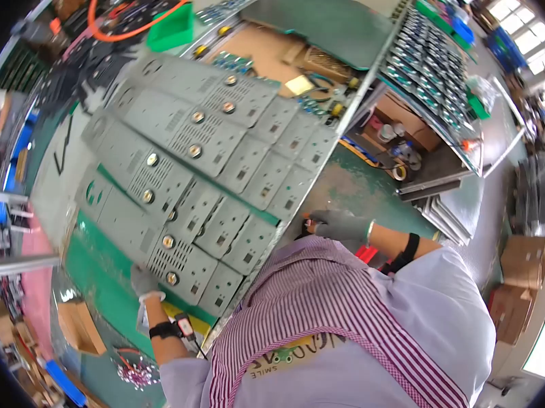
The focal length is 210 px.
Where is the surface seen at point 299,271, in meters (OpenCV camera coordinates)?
(0.051, 0.128, 0.379)

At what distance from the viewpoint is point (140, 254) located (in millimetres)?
475

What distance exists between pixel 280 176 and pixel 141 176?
14.40 inches

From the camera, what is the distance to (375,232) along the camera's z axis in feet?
1.111

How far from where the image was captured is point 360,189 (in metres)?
1.347

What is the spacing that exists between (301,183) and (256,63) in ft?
1.653

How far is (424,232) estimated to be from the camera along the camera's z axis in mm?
1396

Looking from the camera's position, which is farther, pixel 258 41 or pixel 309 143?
pixel 258 41

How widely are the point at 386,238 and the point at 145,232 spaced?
56.1cm

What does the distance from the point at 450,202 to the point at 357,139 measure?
966mm

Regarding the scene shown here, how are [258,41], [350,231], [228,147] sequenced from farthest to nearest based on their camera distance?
[258,41] → [228,147] → [350,231]

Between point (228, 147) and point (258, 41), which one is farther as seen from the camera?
point (258, 41)

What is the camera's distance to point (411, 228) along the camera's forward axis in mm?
1404

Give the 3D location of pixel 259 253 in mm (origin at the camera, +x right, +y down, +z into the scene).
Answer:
(-32, 119, 496)

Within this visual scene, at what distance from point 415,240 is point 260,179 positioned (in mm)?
373

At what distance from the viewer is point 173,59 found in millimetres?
538

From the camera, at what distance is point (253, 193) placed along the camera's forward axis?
0.500 metres

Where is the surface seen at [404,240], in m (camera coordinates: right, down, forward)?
(0.231, 0.065, 0.311)

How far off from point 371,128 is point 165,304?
1441 mm

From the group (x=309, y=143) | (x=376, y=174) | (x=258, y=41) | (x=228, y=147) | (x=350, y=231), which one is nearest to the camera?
(x=350, y=231)

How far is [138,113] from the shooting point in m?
0.506

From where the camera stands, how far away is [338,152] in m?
1.341

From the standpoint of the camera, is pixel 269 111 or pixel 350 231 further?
pixel 269 111
